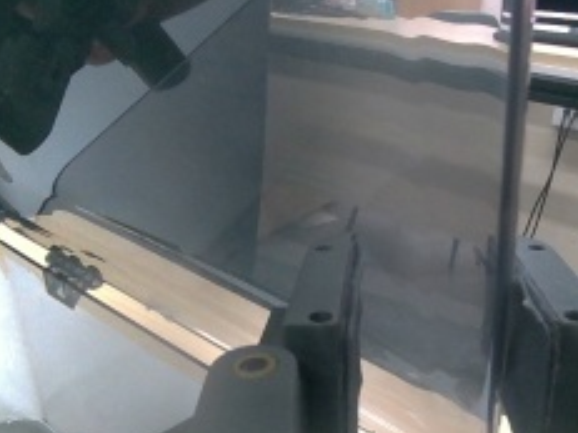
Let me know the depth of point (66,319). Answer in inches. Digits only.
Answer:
8.8
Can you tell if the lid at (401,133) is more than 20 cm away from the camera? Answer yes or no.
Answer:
no
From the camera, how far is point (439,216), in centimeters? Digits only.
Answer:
8.9
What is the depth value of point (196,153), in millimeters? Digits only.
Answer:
163
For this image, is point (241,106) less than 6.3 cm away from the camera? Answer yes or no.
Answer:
no
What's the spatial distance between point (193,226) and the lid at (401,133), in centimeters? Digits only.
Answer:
9.7
